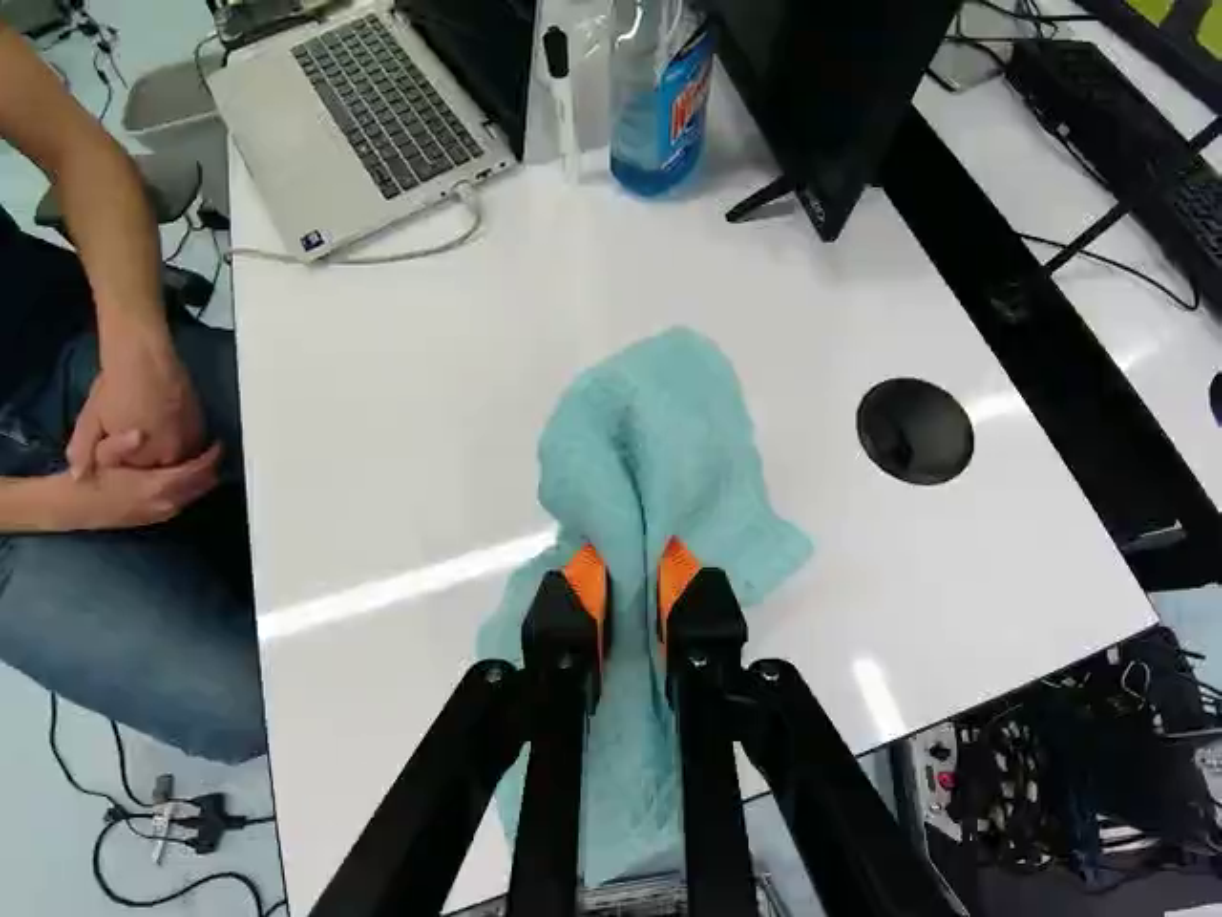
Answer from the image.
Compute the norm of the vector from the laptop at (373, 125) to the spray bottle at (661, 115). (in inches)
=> 11.6 in
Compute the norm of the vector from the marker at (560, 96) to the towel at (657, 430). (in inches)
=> 14.0 in
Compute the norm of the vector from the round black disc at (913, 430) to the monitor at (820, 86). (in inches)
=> 10.1 in
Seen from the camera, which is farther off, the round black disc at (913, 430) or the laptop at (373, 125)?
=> the laptop
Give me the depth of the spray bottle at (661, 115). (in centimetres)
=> 36.0 cm
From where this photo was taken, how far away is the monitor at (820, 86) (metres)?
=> 0.316 m
